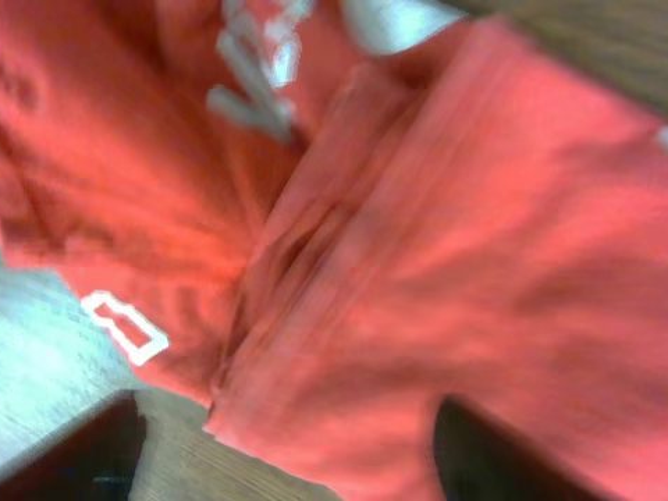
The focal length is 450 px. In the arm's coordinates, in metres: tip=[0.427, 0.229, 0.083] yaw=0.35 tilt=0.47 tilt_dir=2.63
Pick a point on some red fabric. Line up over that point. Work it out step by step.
Red fabric: at (472, 248)
Spot straight below the gripper: (332, 355)
Error right in the picture ~ 0.039 m
Error up in the picture ~ 0.033 m
Picture right, in the arm's axes = (cos(yaw), sin(yaw)) = (cos(0.35), sin(0.35)) = (0.939, 0.343)
Picture up, in the arm's axes = (-sin(yaw), cos(yaw)) = (-0.343, 0.939)
Move = error right * picture right + error up * picture up = 0.039 * (0.939, 0.343) + 0.033 * (-0.343, 0.939) = (0.025, 0.044) m
Goal = tip + move = (0.427, 0.229) + (0.025, 0.044) = (0.452, 0.273) m
Length of the move = sqrt(0.025**2 + 0.044**2) = 0.051 m
Lined up already (within 0.02 m)? 0.051 >= 0.02, so no
